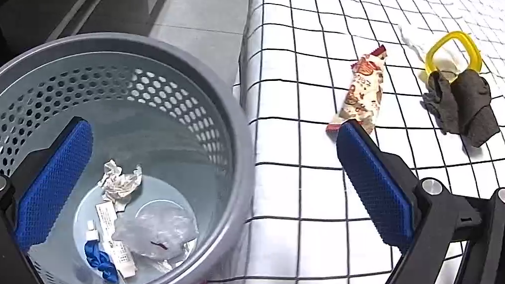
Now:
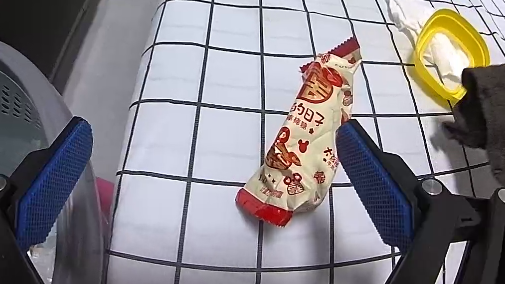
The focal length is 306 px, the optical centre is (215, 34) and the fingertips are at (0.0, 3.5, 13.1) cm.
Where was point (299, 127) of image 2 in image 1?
[358, 86]
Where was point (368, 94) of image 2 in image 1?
[391, 84]
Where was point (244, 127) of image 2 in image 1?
[324, 95]
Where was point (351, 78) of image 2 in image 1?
[382, 69]
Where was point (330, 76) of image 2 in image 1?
[370, 65]
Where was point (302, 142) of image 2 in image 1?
[361, 94]
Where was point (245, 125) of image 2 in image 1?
[325, 94]
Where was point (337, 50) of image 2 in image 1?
[373, 52]
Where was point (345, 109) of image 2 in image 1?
[380, 84]
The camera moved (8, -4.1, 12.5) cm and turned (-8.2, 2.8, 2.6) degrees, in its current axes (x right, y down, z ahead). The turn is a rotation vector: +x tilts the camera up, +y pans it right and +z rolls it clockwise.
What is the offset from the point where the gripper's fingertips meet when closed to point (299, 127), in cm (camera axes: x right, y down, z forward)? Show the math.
Same point in image 1: (358, 86)
Lens distortion: large, but it has little effect on this depth
Without the rotation = (358, 86) rotated by (8.2, -2.8, -2.6) degrees = (340, 35)
Shift in y = 35 - 127 = -92 px
Pixels from centre = 35 - 34 = 1 px
Depth = (focal length * move down - pixels from centre * move ahead) / shift = (306 * (-4.1) - 1 * 12.5) / (-92) = (-1254.6 - 12.5) / (-92) = -1267.1 / (-92) = 13.8 cm
Right of the camera ~ 4.0 cm
Down from the camera ~ 4.4 cm
From the fingertips = (right, down, depth) - fingertips = (4.0, 4.4, 13.8) - (0.0, 3.5, 13.1) = (4.0, 0.9, 0.7) cm
Between the fingers? maybe
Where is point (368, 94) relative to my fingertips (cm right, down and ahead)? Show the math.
Same point in image 1: (391, 84)
Lens distortion: large, but it has little effect on this depth
Without the rotation = (391, 84) rotated by (8.2, -2.8, -2.6) degrees = (371, 32)
Shift in y = 32 - 94 = -62 px
Pixels from centre = 32 - 34 = -2 px
Depth = (focal length * move down - pixels from centre * move ahead) / shift = (306 * (-4.1) - (-2) * 12.5) / (-62) = (-1254.6 - (-25)) / (-62) = -1229.6 / (-62) = 19.8 cm
Right of the camera ~ 11.0 cm
Down from the camera ~ 4.3 cm
From the fingertips = (right, down, depth) - fingertips = (11.0, 4.3, 19.8) - (0.0, 3.5, 13.1) = (11.0, 0.8, 6.7) cm
Between the fingers? no
